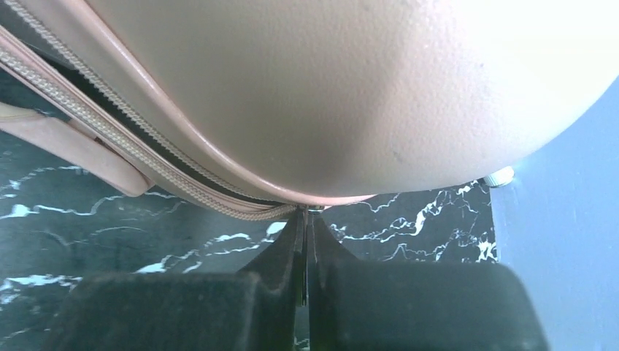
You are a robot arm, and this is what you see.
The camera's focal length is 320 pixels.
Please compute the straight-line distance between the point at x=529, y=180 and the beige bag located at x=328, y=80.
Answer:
My estimate is 47.9 cm.
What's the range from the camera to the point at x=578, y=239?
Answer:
That's 39.9 cm.
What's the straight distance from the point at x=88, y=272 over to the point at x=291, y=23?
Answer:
approx 20.7 cm
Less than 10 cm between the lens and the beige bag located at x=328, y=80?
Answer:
yes
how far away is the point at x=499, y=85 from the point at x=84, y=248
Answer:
~22.8 cm
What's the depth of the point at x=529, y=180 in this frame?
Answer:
Its depth is about 43.7 cm.
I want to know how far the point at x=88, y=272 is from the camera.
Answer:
Estimated at 19.3 cm.
